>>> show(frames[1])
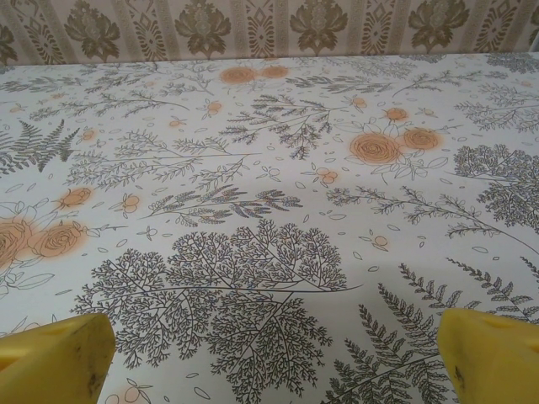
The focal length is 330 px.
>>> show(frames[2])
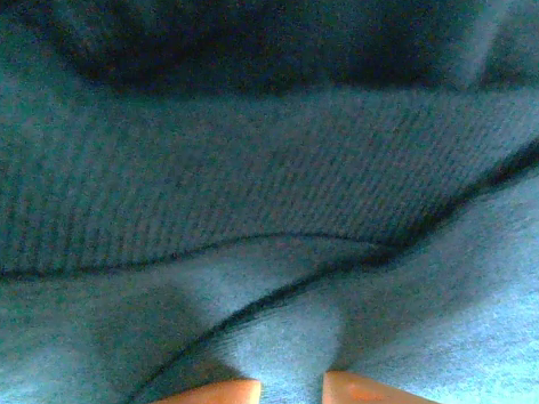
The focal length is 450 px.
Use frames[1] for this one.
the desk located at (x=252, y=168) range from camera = 26 centimeters
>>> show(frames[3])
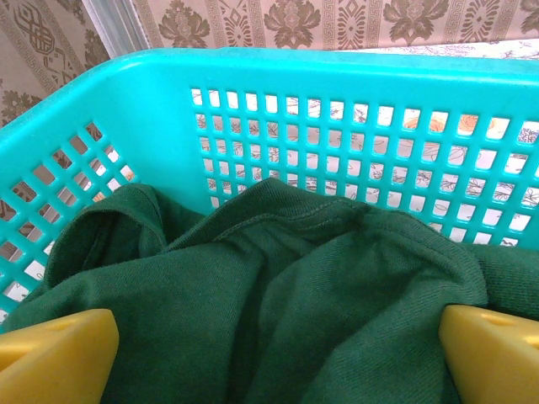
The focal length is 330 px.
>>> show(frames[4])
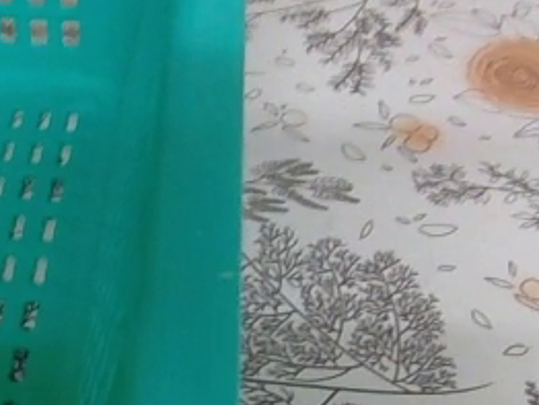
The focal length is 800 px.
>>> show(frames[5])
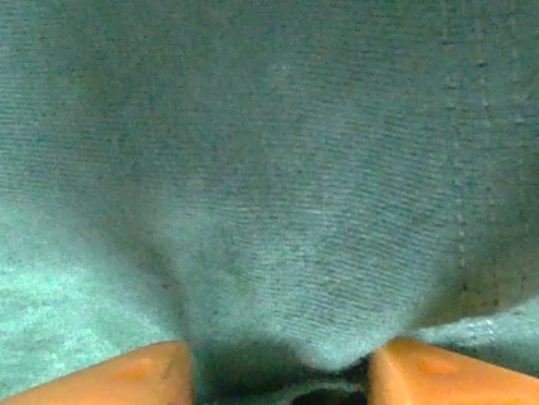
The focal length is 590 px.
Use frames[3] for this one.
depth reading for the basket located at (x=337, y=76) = 14 centimeters
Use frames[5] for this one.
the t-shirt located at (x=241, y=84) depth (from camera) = 7 centimeters
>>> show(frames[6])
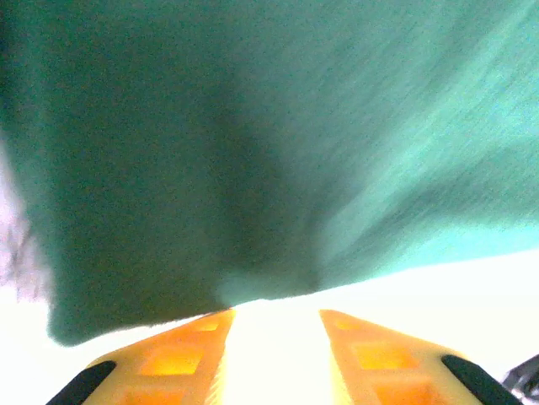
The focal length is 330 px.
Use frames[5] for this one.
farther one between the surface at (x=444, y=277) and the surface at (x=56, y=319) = the surface at (x=56, y=319)
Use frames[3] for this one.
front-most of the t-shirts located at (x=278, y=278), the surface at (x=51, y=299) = the surface at (x=51, y=299)
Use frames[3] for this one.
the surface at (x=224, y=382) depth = 11 centimeters
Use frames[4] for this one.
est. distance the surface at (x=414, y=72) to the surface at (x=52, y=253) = 14 centimeters
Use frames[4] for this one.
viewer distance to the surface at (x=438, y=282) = 23 centimeters
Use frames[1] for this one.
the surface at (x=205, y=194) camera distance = 24 centimeters
